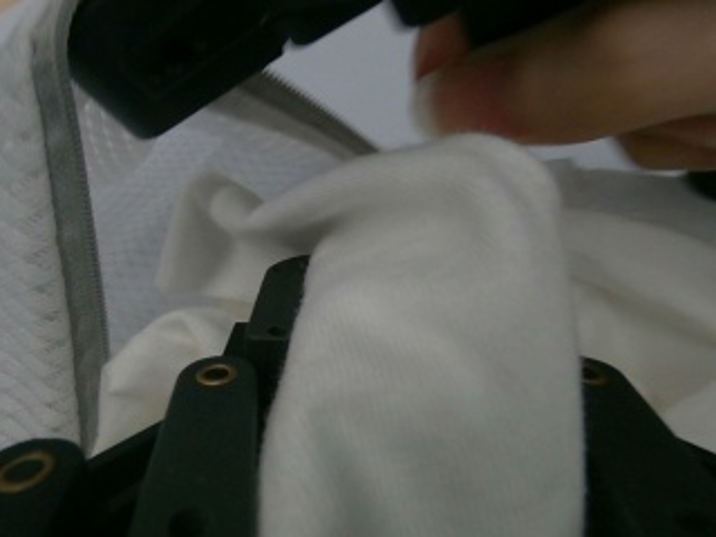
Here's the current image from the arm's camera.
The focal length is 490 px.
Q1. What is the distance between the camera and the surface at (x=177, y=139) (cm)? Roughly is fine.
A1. 25 cm.

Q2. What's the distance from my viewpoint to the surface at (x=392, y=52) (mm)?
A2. 278 mm.

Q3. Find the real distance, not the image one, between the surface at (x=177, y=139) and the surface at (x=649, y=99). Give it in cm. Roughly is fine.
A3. 21 cm.

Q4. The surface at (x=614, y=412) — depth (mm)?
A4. 68 mm.

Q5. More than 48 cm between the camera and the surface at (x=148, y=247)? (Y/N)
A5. N.

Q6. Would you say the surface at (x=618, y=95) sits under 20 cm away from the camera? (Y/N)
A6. Y.

